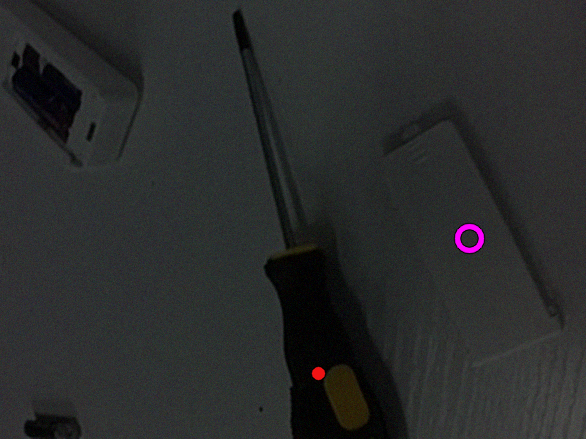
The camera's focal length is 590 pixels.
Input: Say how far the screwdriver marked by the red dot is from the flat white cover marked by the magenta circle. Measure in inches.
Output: 2.1 inches.
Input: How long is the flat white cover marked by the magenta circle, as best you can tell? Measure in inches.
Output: 2.4 inches.
